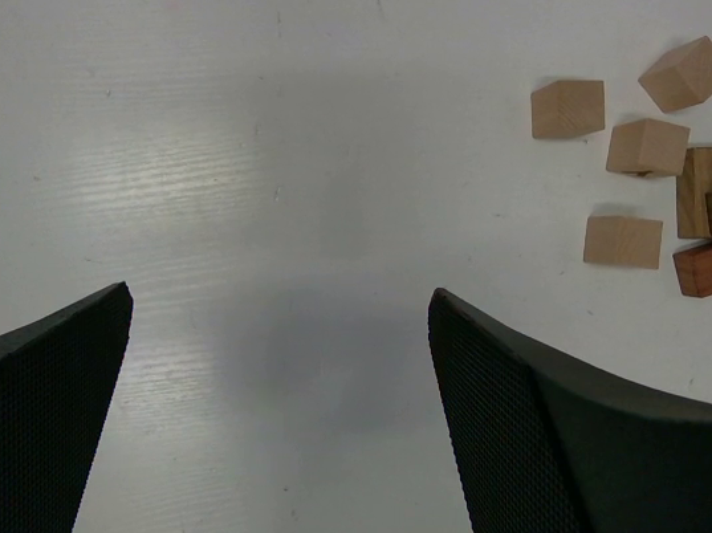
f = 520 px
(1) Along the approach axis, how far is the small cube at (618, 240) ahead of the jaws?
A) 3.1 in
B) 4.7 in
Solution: B) 4.7 in
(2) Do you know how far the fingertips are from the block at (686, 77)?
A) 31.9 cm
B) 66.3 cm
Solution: A) 31.9 cm
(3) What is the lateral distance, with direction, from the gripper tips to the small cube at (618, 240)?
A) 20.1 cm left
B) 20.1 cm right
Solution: B) 20.1 cm right
